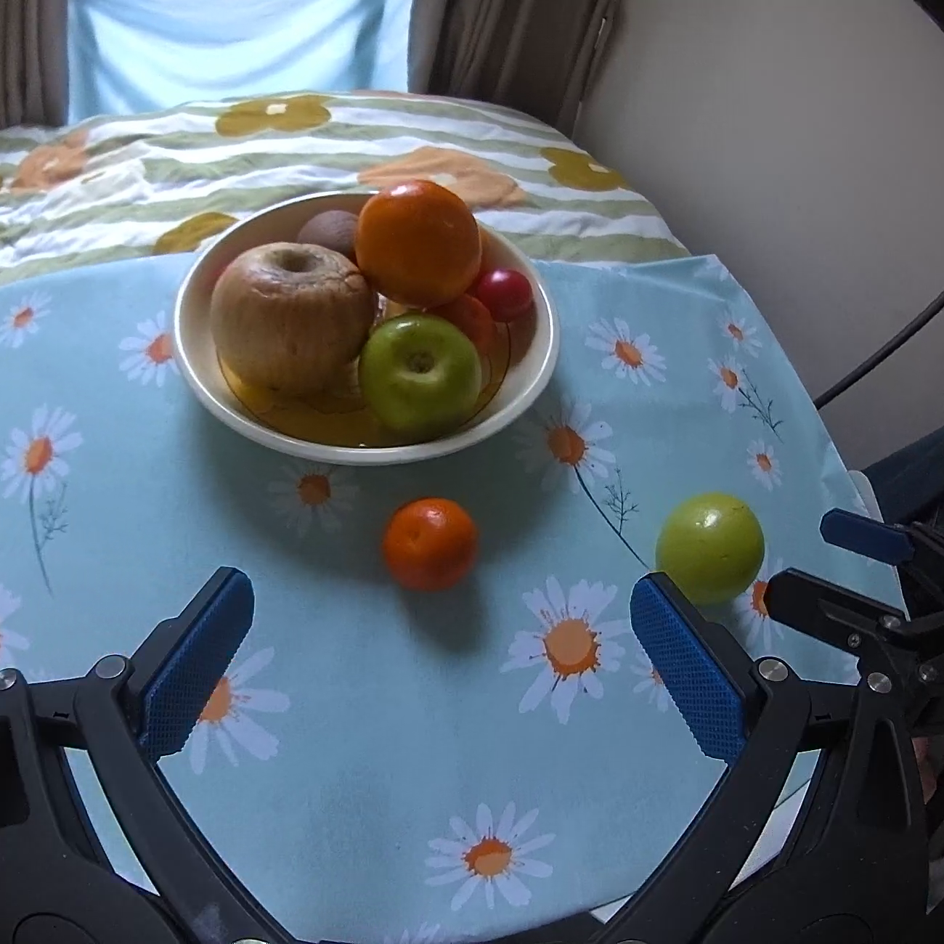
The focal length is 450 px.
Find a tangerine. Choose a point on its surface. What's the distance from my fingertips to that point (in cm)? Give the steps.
Where the fingertips would meet: pixel (444, 560), depth ≈ 13.1 cm
Tangerine: pixel (429, 544), depth ≈ 15.7 cm
Forward = object depth - fingertip depth = 15.7 - 13.1 = 2.6 cm
Right of the fingertips ≈ -0.5 cm
Down from the fingertips ≈ 0.1 cm
Total distance = sqrt(forward^2 + right^2 + down^2) = sqrt(2.6^2 + (-0.5)^2 + 0.1^2) = 2.6 cm
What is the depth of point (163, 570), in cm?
15.7
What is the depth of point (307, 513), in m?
0.184
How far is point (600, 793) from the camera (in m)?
0.140
